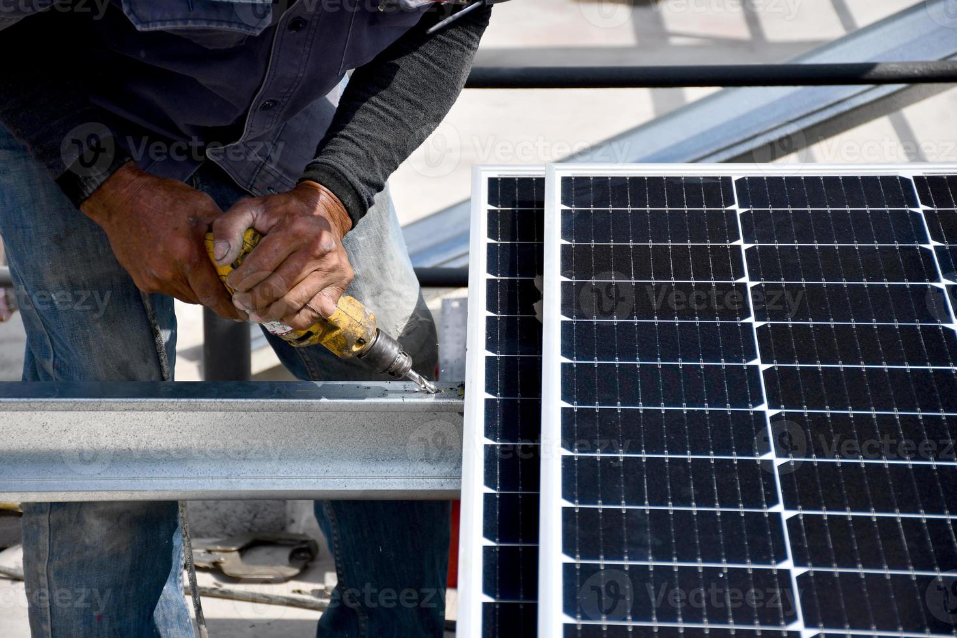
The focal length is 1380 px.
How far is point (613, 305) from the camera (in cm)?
115.0
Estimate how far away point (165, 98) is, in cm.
129.7
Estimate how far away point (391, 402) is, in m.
1.162
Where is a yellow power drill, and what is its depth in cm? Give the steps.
Position in the image: (336, 328)
Edge pixels: (206, 248), (437, 389)
Span in pixels = sqrt((437 - 206)^2 + (389 - 248)^2) = 271 px
True span: about 24.1 cm
Depth = focal length * true span / span in pixels = 1380 * 24.1 / 271 = 122.7 cm
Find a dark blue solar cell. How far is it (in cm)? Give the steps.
Position in the image: (678, 595)
Edge pixels: (565, 591), (794, 599)
Span in pixels = sqrt((794 - 565)^2 + (599 - 591)^2) = 229 px
True span: about 16.7 cm
Depth = focal length * true span / span in pixels = 1380 * 16.7 / 229 = 100.6 cm
